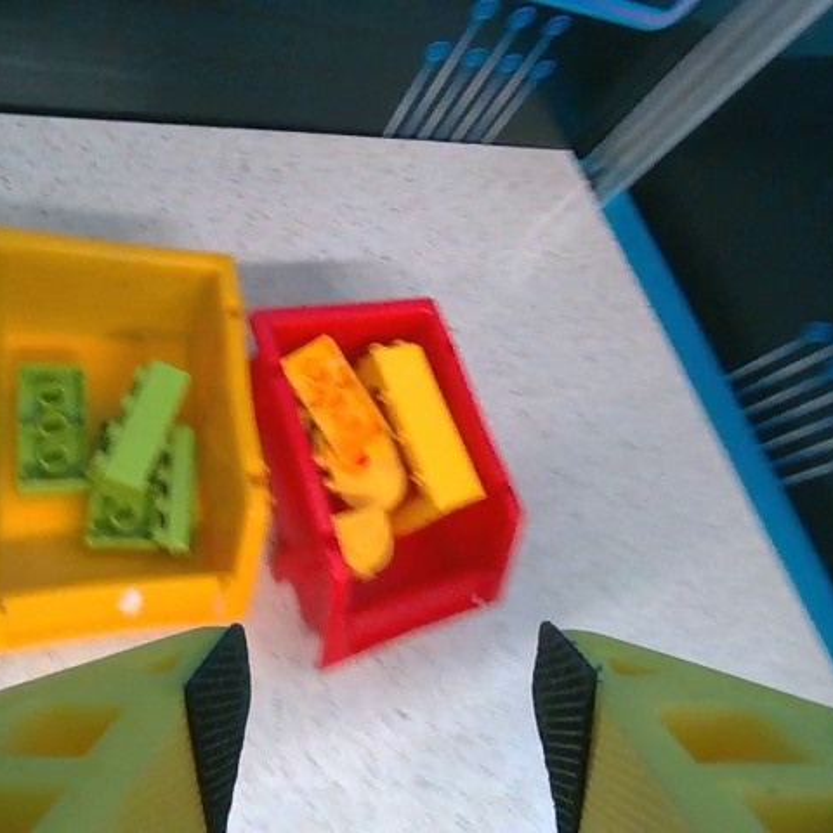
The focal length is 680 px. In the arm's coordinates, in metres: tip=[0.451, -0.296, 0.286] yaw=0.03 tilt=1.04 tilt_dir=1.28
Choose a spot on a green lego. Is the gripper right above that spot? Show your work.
Green lego: pixel (127, 455)
Going straight down, the gripper lands at: (115, 736)
Gap right in the picture ≈ -0.023 m
Gap up in the picture ≈ 0.113 m
Picture right, in the arm's axes = (cos(yaw), sin(yaw)) = (cos(0.03), sin(0.03)) = (1.000, 0.030)
Picture up, in the arm's axes = (-sin(yaw), cos(yaw)) = (-0.030, 1.000)
Move = gap right · picture right + gap up · picture up = -0.023 · (1.000, 0.030) + 0.113 · (-0.030, 1.000) = (-0.026, 0.112) m
Target = tip + move = (0.451, -0.296) + (-0.026, 0.112) = (0.425, -0.184) m
Distance to move = √((-0.026)² + 0.112²) = 0.115 m
Lined up (within 0.02 m)? 0.115 ≥ 0.02, so no
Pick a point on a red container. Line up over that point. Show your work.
Red container: pixel (443, 580)
Going straight down, the gripper lands at: (115, 736)
Gap right in the picture ≈ 0.153 m
Gap up in the picture ≈ 0.081 m
Picture right, in the arm's axes = (cos(yaw), sin(yaw)) = (cos(0.03), sin(0.03)) = (1.000, 0.030)
Picture up, in the arm's axes = (-sin(yaw), cos(yaw)) = (-0.030, 1.000)
Move = gap right · picture right + gap up · picture up = 0.153 · (1.000, 0.030) + 0.081 · (-0.030, 1.000) = (0.151, 0.086) m
Target = tip + move = (0.451, -0.296) + (0.151, 0.086) = (0.602, -0.210) m
Distance to move = √(0.151² + 0.086²) = 0.174 m
Lined up before the move (within 0.02 m)? 0.174 ≥ 0.02, so no
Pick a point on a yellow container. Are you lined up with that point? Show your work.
Yellow container: pixel (103, 308)
Going straight down, the gripper lands at: (115, 736)
Gap right in the picture ≈ -0.048 m
Gap up in the picture ≈ 0.202 m
Picture right, in the arm's axes = (cos(yaw), sin(yaw)) = (cos(0.03), sin(0.03)) = (1.000, 0.030)
Picture up, in the arm's axes = (-sin(yaw), cos(yaw)) = (-0.030, 1.000)
Move = gap right · picture right + gap up · picture up = -0.048 · (1.000, 0.030) + 0.202 · (-0.030, 1.000) = (-0.054, 0.201) m
Target = tip + move = (0.451, -0.296) + (-0.054, 0.201) = (0.397, -0.095) m
Distance to move = √((-0.054)² + 0.201²) = 0.208 m
Lined up (within 0.02 m)? 0.208 ≥ 0.02, so no
